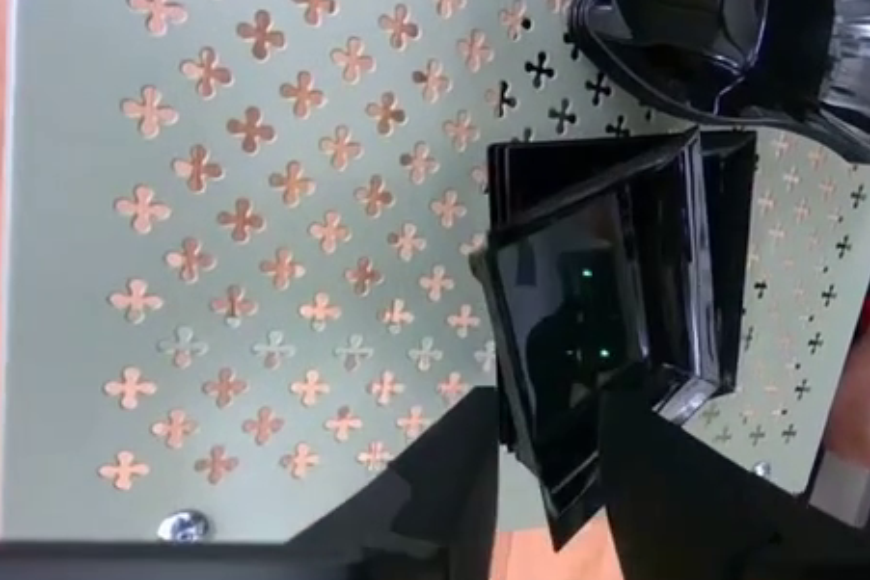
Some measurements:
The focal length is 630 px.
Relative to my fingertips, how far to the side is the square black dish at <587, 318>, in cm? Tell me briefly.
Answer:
0.8 centimetres right, roughly.
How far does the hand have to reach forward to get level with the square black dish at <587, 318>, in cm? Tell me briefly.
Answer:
The square black dish at <587, 318>: 3.0 centimetres.
